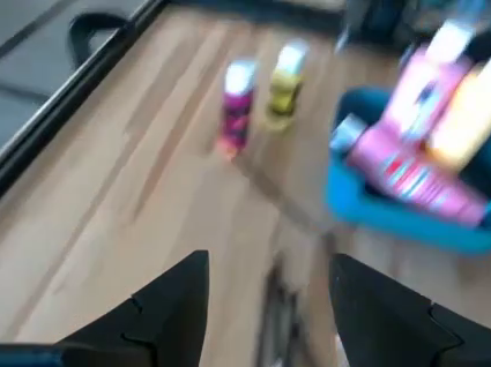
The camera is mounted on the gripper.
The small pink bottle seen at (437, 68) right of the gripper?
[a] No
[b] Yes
b
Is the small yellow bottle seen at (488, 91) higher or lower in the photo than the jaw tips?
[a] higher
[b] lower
a
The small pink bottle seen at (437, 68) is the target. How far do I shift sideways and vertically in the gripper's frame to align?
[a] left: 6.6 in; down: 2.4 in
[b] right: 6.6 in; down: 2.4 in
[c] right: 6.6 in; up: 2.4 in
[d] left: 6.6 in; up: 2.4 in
c
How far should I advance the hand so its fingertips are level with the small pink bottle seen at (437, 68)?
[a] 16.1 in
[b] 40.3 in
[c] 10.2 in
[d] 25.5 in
c
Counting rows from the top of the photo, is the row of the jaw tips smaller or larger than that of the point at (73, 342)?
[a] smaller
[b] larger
a
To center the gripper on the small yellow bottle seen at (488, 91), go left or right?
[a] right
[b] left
a
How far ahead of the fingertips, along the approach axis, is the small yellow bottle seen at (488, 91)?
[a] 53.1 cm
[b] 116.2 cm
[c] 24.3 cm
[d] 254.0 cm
c
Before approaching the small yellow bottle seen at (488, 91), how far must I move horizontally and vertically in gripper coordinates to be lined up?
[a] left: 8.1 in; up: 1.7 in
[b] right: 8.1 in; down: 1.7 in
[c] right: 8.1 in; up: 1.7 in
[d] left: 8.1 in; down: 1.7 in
c
